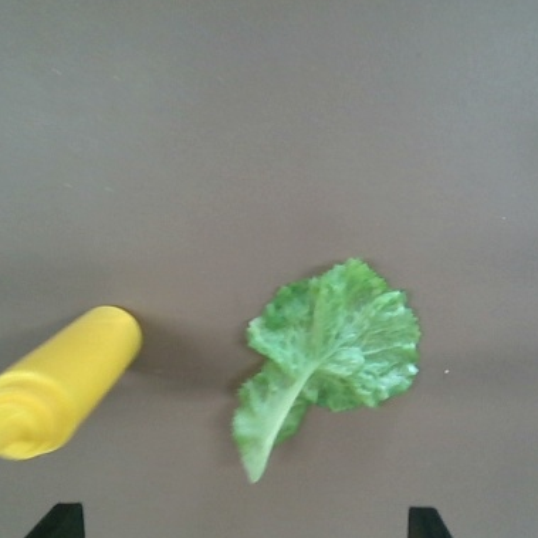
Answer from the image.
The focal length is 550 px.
Q: Suppose the yellow squeeze bottle located at (58, 385) is dragged straight away from the lettuce leaf. Which way does it move in the camera's view, left or right?
A: left
Q: Taking x as the pixel column, increasing rightward, which object would argmax over x return: the lettuce leaf or the yellow squeeze bottle located at (58, 385)?
A: the lettuce leaf
